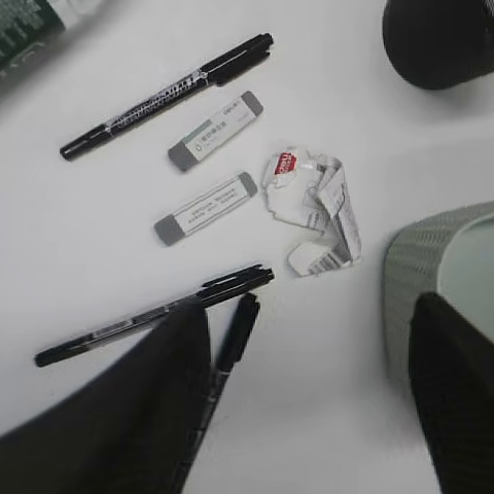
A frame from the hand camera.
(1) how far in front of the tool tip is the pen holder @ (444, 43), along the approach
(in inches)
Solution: 8.6 inches.
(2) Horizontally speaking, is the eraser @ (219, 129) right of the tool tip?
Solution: No.
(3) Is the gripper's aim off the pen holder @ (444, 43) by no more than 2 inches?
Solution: No.
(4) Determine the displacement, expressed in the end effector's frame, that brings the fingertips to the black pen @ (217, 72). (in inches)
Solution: Left 2.1 inches, then up 1.3 inches, then forward 8.5 inches.
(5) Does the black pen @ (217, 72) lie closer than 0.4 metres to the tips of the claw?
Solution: Yes.
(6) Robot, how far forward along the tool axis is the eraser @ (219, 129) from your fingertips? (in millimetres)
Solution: 201 millimetres.
